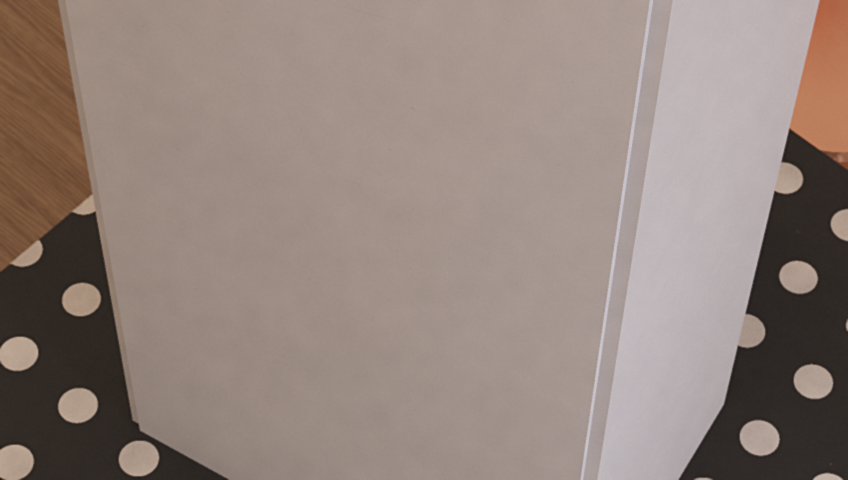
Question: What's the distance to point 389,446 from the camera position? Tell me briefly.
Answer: Its depth is about 140cm.

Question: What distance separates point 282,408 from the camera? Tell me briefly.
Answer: About 143cm.

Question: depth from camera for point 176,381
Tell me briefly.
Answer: Its depth is about 149cm.

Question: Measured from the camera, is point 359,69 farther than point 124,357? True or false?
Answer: false

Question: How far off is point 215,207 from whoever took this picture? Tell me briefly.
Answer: It's roughly 129cm from the lens.

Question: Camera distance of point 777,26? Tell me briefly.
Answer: Looks like 117cm.

